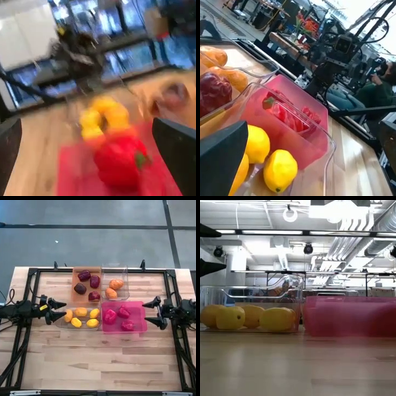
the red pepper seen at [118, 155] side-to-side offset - Right 2.2 inches
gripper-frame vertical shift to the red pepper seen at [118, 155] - Down 5.0 inches
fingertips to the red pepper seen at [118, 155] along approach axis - 5.1 inches
